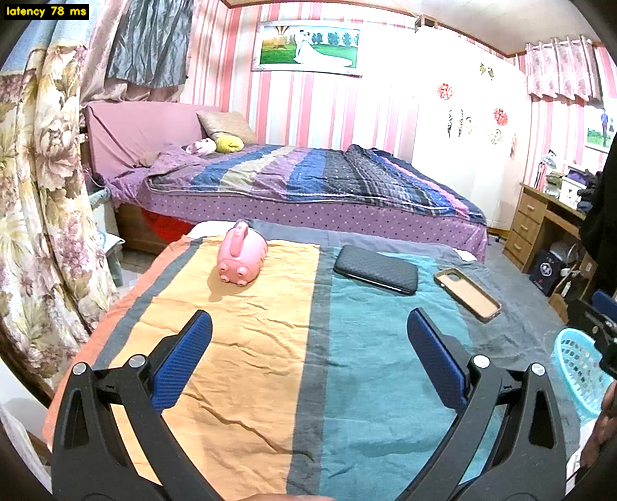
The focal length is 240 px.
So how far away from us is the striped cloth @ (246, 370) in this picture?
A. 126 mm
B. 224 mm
B
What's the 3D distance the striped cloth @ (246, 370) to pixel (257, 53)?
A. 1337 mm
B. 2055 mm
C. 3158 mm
C
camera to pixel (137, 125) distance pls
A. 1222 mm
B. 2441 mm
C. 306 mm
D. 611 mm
A
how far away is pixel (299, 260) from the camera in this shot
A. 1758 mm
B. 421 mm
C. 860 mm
B
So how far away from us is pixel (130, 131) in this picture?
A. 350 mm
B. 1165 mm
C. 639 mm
B
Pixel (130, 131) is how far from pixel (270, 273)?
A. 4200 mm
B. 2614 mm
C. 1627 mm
C
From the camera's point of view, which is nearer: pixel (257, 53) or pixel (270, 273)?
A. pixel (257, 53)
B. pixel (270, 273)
B
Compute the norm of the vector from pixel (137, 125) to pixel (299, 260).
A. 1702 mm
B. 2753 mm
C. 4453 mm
A
